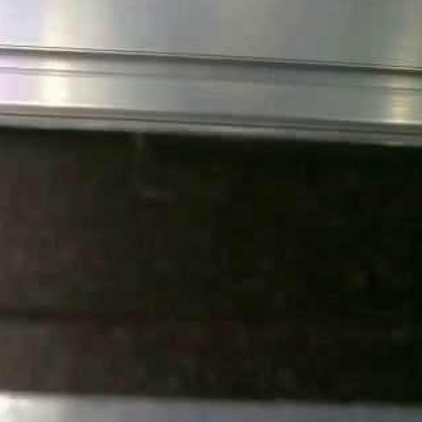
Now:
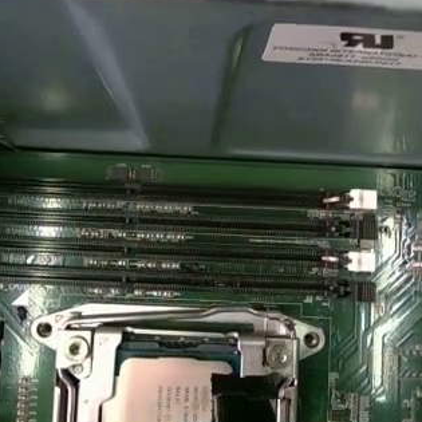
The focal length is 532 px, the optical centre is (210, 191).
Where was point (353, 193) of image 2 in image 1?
hidden
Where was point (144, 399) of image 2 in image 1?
out of view
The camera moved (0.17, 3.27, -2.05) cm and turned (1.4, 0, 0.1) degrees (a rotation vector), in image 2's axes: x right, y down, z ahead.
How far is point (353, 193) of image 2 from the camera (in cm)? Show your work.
In image 1: hidden, so can't triangulate
Estimated depth ≈ 17.8 cm
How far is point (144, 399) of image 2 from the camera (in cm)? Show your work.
In image 1: out of view, so can't triangulate
Estimated depth ≈ 17.7 cm
